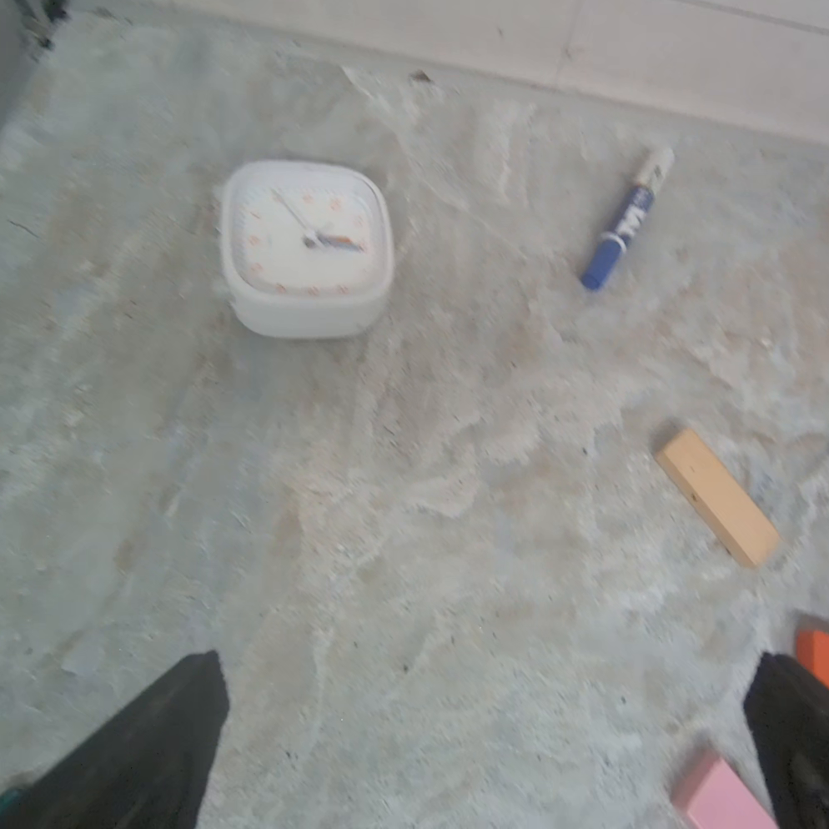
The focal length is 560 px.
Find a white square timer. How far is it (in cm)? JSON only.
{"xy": [306, 248], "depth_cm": 31.7}
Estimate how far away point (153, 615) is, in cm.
26.5
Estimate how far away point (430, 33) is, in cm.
44.0
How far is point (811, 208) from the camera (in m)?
0.44
